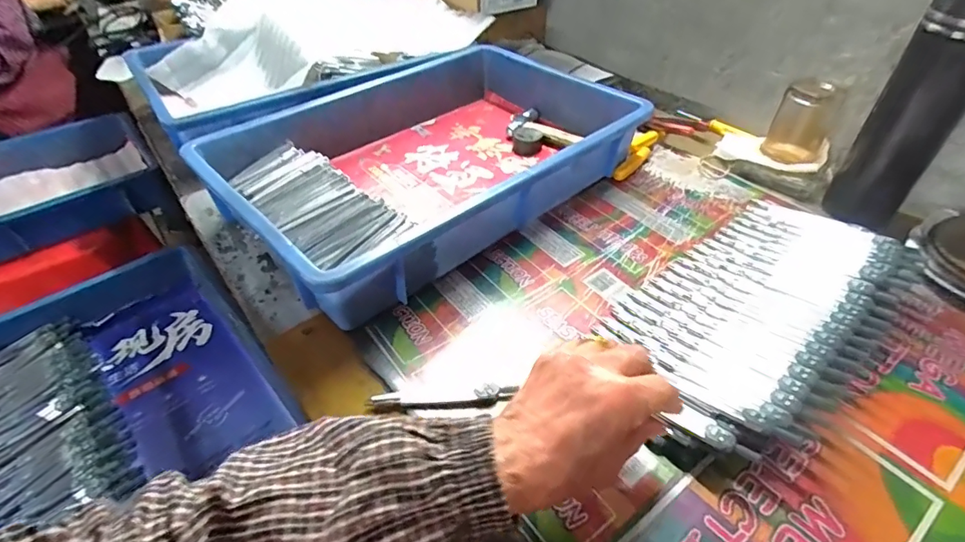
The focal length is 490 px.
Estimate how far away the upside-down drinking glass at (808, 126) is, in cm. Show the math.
Edges: (822, 80), (785, 164)
True span ~ 10.6 cm
Span in pixels = sqrt((822 - 785)**2 + (164 - 80)**2) = 92 px
Depth = focal length * true span / span in pixels = 490 * 10.6 / 92 = 56.5 cm
